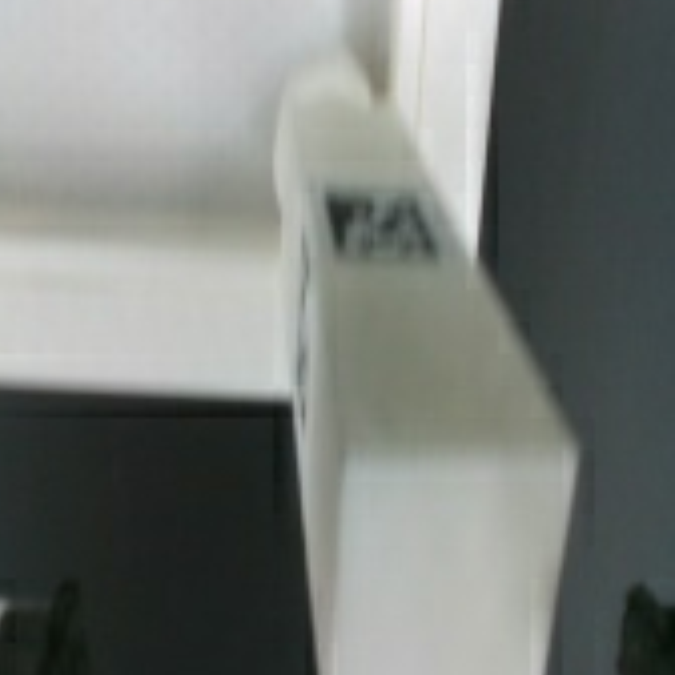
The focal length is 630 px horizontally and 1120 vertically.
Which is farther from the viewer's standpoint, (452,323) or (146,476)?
(146,476)

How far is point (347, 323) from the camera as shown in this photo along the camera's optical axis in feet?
0.325

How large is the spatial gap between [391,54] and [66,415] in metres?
0.144

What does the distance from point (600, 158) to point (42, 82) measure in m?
0.192

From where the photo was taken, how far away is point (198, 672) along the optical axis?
271 mm

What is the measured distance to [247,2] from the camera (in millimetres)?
205

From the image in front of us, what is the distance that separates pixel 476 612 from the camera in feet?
0.279

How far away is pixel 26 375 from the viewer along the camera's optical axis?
0.659ft

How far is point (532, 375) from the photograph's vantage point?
0.093 m

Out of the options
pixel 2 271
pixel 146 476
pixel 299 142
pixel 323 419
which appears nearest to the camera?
pixel 323 419

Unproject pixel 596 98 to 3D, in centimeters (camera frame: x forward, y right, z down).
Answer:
(22.2, 8.9, -4.6)

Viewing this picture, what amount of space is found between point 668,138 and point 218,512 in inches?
7.20

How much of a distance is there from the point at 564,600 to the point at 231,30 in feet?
0.614

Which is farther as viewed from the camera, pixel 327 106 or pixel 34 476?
pixel 34 476

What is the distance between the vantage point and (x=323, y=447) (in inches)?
3.73

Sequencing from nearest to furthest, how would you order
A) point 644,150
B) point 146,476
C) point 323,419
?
point 323,419 → point 644,150 → point 146,476

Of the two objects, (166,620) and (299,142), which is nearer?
(299,142)

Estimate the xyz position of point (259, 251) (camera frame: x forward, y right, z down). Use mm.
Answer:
(201, -25, -16)

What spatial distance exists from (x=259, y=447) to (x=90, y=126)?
0.091 metres

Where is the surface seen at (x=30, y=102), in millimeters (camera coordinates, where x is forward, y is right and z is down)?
(208, -103, -44)

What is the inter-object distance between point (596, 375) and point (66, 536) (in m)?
0.211

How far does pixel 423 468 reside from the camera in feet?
0.261

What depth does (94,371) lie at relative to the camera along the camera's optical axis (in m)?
0.202
